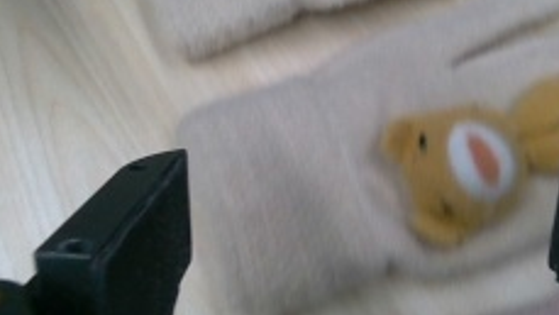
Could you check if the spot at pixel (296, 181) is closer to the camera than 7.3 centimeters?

no

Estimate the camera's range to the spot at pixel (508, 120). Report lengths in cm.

17.3

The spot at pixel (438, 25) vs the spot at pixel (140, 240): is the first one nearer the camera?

no

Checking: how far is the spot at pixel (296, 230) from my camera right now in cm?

17.1

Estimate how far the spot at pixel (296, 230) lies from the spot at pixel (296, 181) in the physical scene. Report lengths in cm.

1.6

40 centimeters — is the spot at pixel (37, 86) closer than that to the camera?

yes

